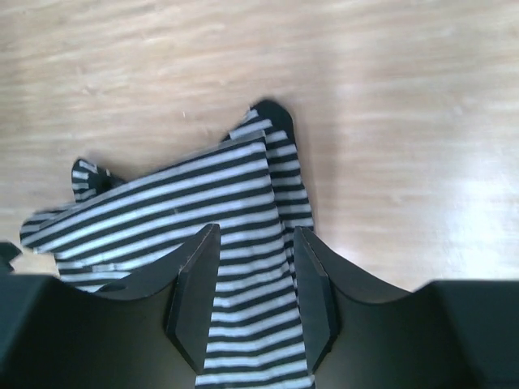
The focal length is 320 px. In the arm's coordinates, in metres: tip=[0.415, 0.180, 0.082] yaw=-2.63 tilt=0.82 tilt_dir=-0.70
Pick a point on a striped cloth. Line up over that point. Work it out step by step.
Striped cloth: pixel (242, 185)
Spot straight below the gripper: (278, 218)
Error right in the image: about -0.021 m
Error up in the image: about 0.018 m
Image right, in the arm's axes = (cos(yaw), sin(yaw)) = (cos(-2.63), sin(-2.63)) = (-0.872, -0.490)
Image up, in the arm's axes = (-sin(yaw), cos(yaw)) = (0.490, -0.872)
Move = error right * image right + error up * image up = -0.021 * (-0.872, -0.490) + 0.018 * (0.490, -0.872) = (0.027, -0.005) m
New position = tip + move = (0.415, 0.180) + (0.027, -0.005) = (0.442, 0.175) m
Length of the move = sqrt(0.027^2 + (-0.005)^2) = 0.027 m
Lined up before the move (within 0.02 m)? 0.027 >= 0.02, so no
